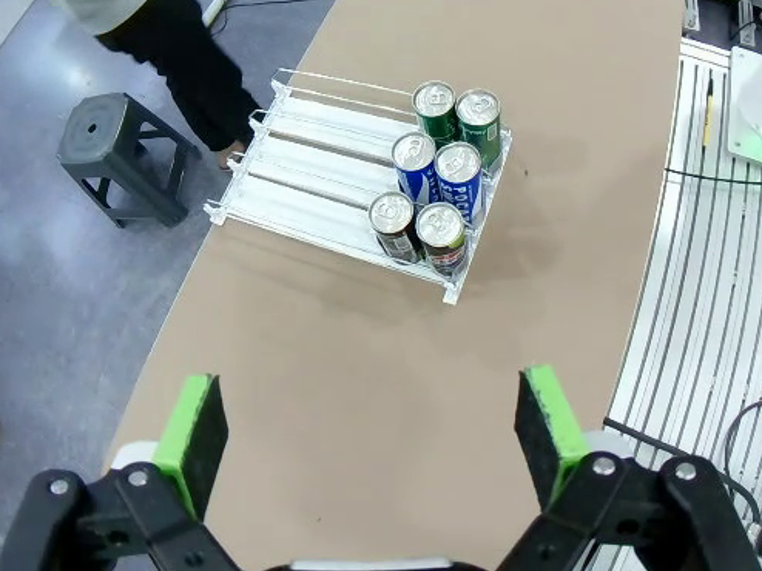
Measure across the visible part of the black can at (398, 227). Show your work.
Actual size ≈ 4.2 cm
Edge pixels: (376, 231), (414, 225)
Apparent size = sqrt((414 - 376)^2 + (231 - 225)^2) = 38 px
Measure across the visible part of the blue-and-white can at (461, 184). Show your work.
Actual size ≈ 4.7 cm
Edge pixels: (440, 186), (481, 183)
Apparent size = sqrt((481 - 440)^2 + (186 - 183)^2) = 41 px
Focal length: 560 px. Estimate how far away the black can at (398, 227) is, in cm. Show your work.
Depth = focal length * actual size / apparent size = 560 * 4.2 / 38 = 61.9 cm
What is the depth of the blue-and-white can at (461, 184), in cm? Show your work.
Depth = focal length * actual size / apparent size = 560 * 4.7 / 41 = 64.2 cm
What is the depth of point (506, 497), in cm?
57.2
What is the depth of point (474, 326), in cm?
66.6
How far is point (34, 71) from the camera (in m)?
2.49
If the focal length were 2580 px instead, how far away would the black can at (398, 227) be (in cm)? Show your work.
Depth = focal length * actual size / apparent size = 2580 * 4.2 / 38 = 285.2 cm
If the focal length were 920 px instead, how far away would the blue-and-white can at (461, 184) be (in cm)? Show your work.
Depth = focal length * actual size / apparent size = 920 * 4.7 / 41 = 105.5 cm
